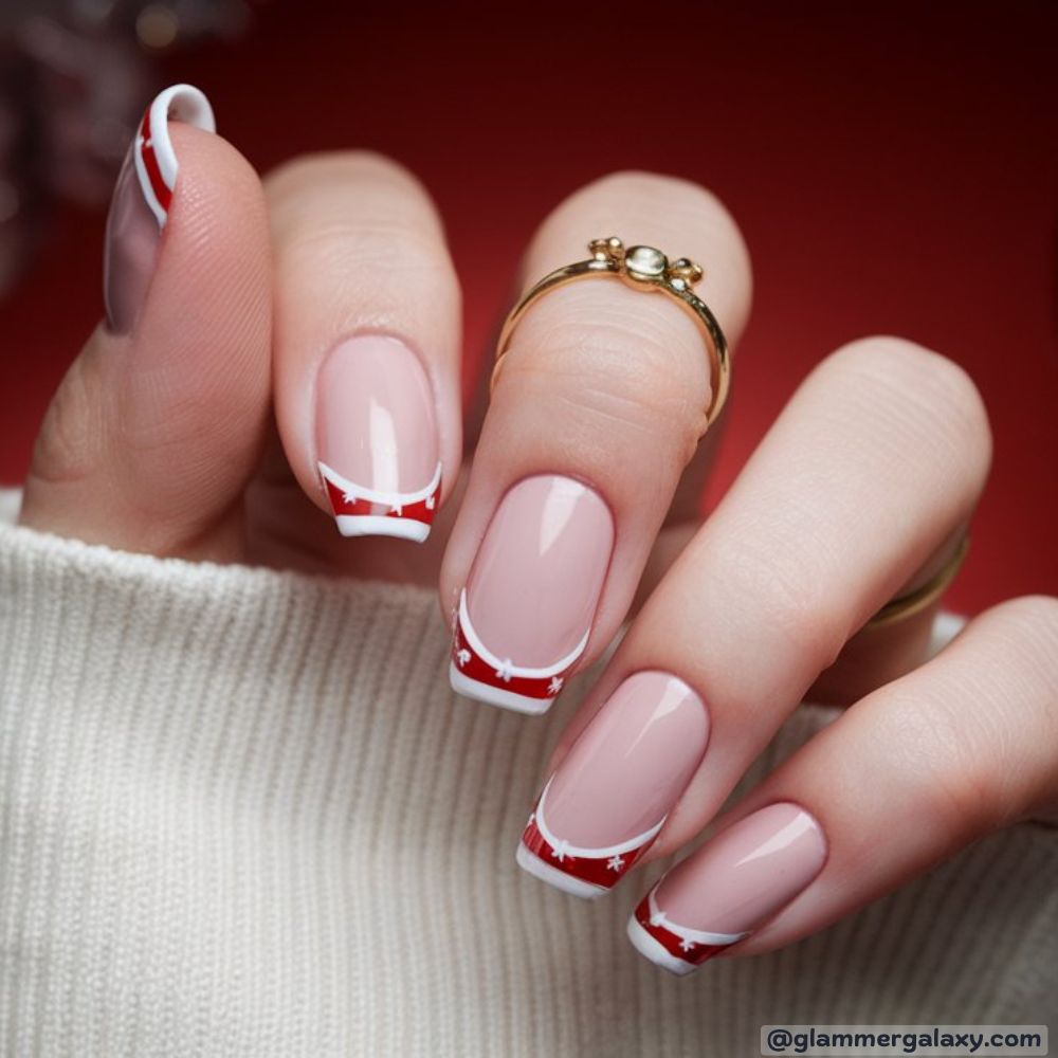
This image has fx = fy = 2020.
Q1. What length does the french tip nail at (145, 203) have in meters?
A1. Estimated 0.020 meters.

Q2. How far are the french tip nail at (145, 203) and the gold ring at (639, 278) from each other in meters?
A2. roughly 0.039 meters

Q3. How far into the scene is the french tip nail at (145, 203), counting from the camera in meters?
A3. 0.154 meters, roughly.

Q4. How wide is the gold ring at (639, 278), so I know how far to open the claw in meters?
A4. 0.017 meters wide.

